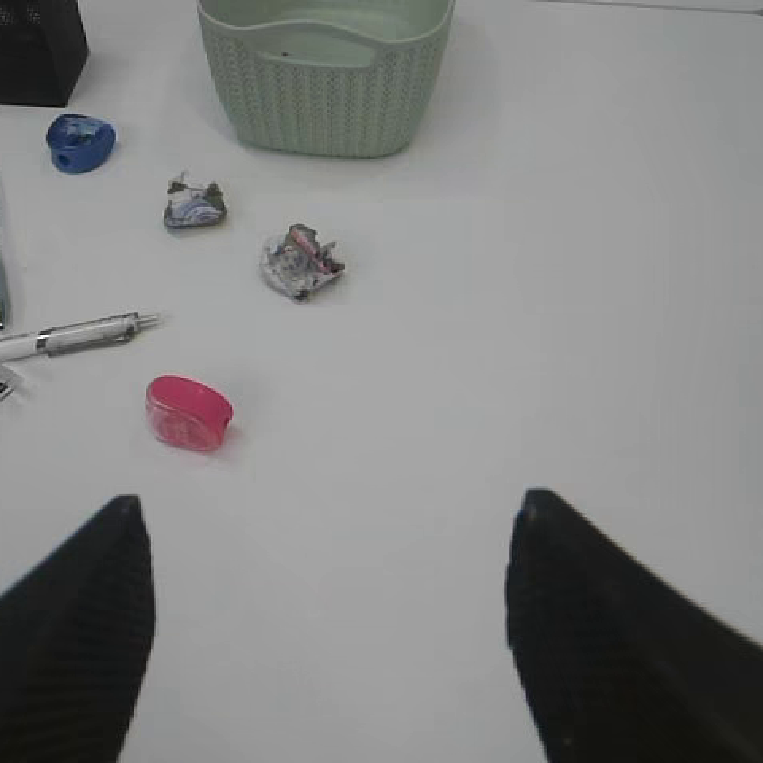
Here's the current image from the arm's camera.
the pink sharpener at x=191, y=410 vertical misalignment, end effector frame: 9.8 centimeters down
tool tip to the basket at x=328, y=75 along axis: 40.5 centimeters
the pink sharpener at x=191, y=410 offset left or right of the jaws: 5.8 centimeters left
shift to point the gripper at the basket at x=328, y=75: 0.8 centimeters right and 3.0 centimeters up
